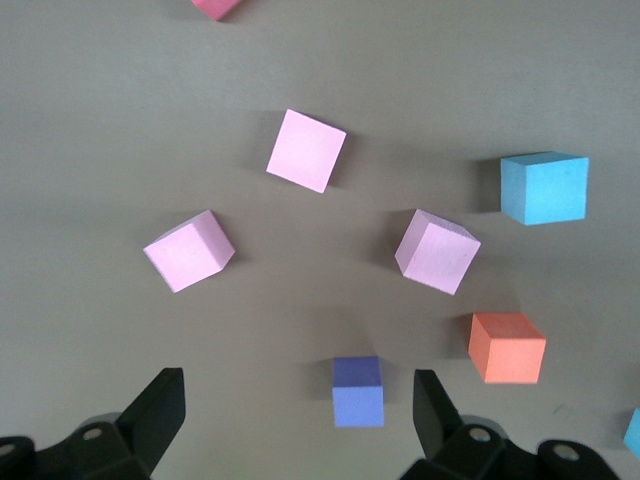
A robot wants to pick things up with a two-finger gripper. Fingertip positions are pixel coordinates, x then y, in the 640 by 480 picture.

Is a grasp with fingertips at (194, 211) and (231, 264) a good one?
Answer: Yes

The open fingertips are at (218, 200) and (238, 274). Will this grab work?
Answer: No

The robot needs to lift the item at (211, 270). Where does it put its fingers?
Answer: [[174, 215], [209, 281]]

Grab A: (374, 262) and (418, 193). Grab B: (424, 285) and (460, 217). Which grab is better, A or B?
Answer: B

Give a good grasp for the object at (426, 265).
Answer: [[413, 282], [458, 215]]

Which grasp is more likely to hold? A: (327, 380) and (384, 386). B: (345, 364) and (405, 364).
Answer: A

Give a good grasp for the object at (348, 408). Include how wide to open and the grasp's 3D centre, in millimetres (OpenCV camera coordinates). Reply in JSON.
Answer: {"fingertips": [[326, 390], [388, 389]], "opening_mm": 79, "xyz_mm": [43, 186, 492]}

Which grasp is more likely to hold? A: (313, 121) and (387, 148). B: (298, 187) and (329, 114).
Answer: B

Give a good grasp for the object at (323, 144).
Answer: [[270, 135], [343, 164]]

